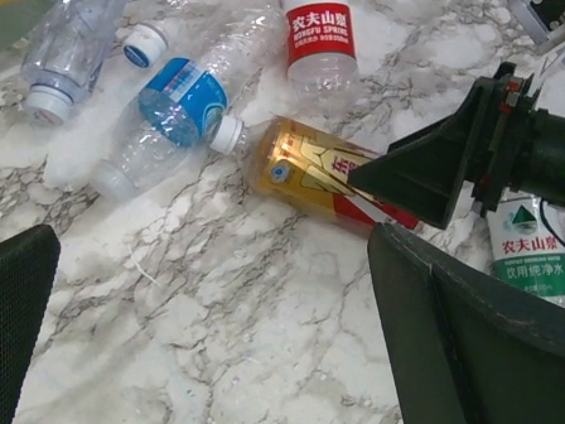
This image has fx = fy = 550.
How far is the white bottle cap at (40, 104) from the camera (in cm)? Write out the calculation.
True size ≈ 3.3 cm
Opposite edges: (25, 99), (69, 114)
Size in pixels = √((69 - 25)² + (114 - 99)²) = 46 px
Distance from the camera = focal length × true size / size in pixels = 550 × 3.3 / 46 = 39.5 cm
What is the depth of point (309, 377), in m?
0.448
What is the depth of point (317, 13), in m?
0.485
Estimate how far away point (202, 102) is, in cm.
41.9
